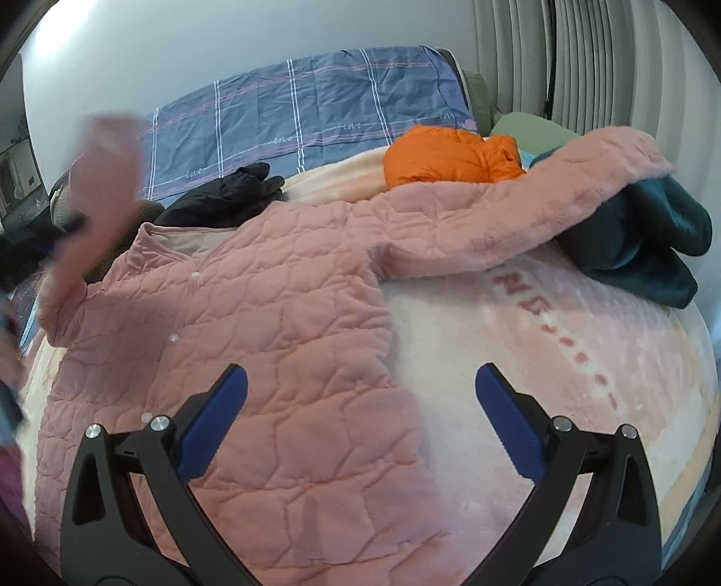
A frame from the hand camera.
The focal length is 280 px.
Depth check: is the point at 548,412 in front of the point at 247,163 from the camera's point of view?
yes
Depth check: is the blue checked pillow at pixel 306,108 in front of the black garment at pixel 225,194 from the camera's point of view?
no
Depth check: is the pink quilted jacket at pixel 252,324 in front of the bed at pixel 518,342 from the camera's point of view?
no
Depth check: is the orange puffer jacket at pixel 446,153 in front of the point at 290,401 from the camera's point of view?
no
Depth check: is the point at 386,429 in front of the point at 482,85 from the camera's point of view?
yes
Depth check: is the point at 371,443 in front of the point at 277,414 from the camera's point of view?
yes
